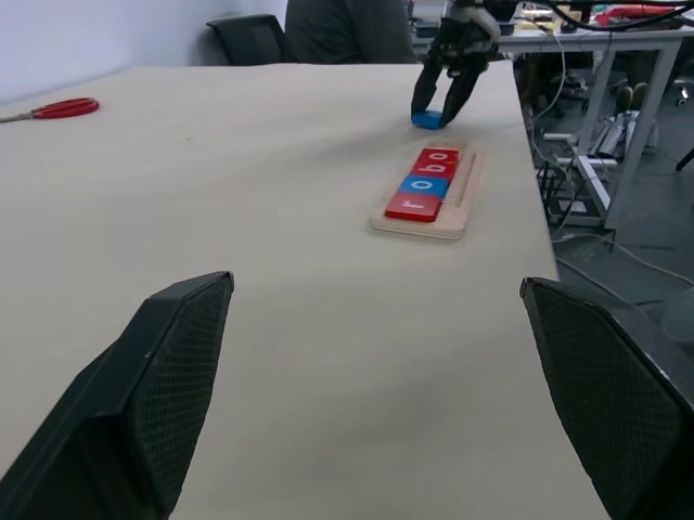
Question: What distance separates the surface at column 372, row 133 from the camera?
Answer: Approx. 44.3 cm

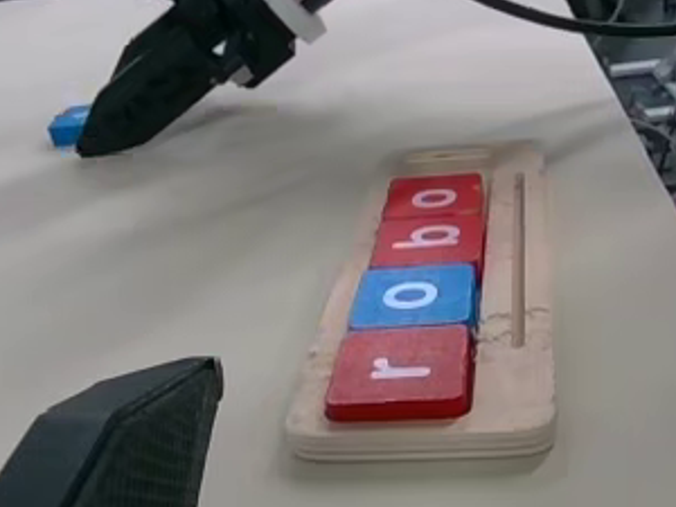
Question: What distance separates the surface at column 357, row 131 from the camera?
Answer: Approx. 38.2 cm

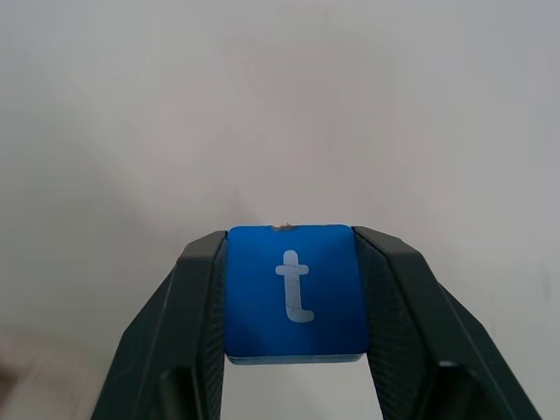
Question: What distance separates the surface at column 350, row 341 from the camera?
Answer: Approx. 8.4 cm

